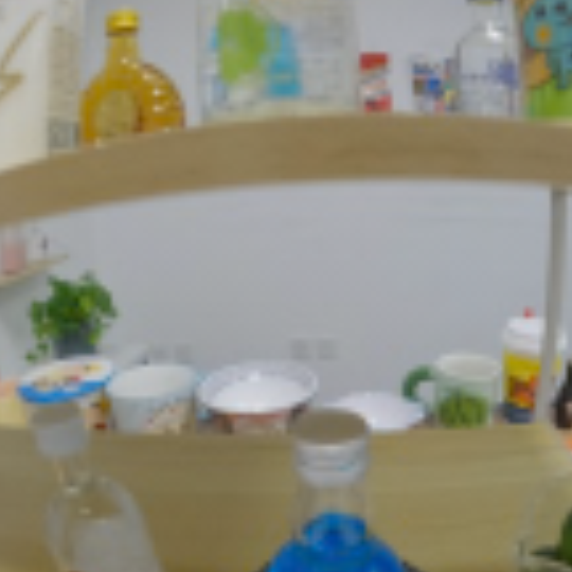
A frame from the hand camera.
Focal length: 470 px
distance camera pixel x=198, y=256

That's 200.6 cm.

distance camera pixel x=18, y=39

That's 10.1 cm.

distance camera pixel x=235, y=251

That's 198.3 cm.

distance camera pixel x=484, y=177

That's 7.1 cm.

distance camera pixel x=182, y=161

That's 7.5 cm.

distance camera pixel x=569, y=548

That's 12.1 cm.

